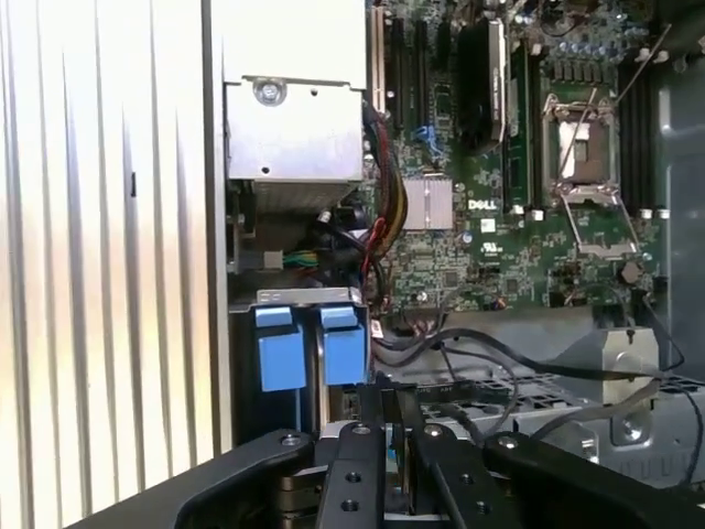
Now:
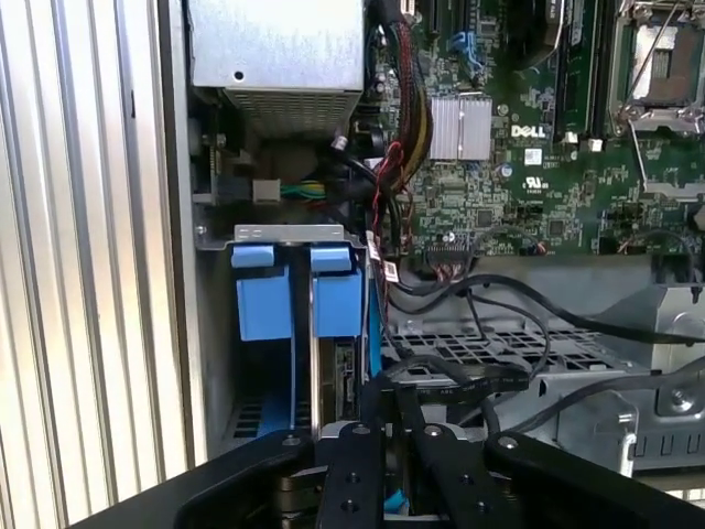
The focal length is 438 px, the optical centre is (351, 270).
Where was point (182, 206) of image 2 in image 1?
[219, 276]
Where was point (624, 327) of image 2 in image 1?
[577, 368]
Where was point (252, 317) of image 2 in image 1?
[272, 370]
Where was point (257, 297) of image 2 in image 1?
[276, 352]
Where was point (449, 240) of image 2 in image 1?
[422, 299]
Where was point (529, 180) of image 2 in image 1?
[486, 245]
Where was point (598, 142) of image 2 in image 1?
[539, 213]
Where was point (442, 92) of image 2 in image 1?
[409, 173]
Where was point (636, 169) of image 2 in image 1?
[571, 233]
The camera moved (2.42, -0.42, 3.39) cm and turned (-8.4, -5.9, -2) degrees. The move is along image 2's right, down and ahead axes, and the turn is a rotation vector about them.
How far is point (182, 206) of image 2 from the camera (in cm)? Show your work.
In image 1: (219, 276)
Lens distortion: small
With the camera's turn undone = (219, 276) rotated by (8.4, 5.9, 2) degrees = (267, 208)
Shift in x = 267 - 182 = 85 px
Pixels from centre = 267 - 351 = -84 px
Depth = (focal length · move right - pixels from centre · move ahead) / shift = (438 · 2.42 - (-84) · 3.39) / 85 = (1059.96 - (-284.76)) / 85 = 1344.72 / 85 = 15.8 cm
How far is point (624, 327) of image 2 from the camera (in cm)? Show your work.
In image 1: (577, 368)
Lens distortion: small
With the camera's turn undone = (577, 368) rotated by (8.4, 5.9, 2) degrees = (629, 315)
Shift in y = 315 - 327 = -12 px
Pixels from centre = 315 - 270 = 45 px
Depth = (focal length · move down - pixels from centre · move ahead) / shift = (438 · (-0.42) - 45 · 3.39) / (-12) = (-183.96 - 152.55) / (-12) = -336.51 / (-12) = 28.0 cm
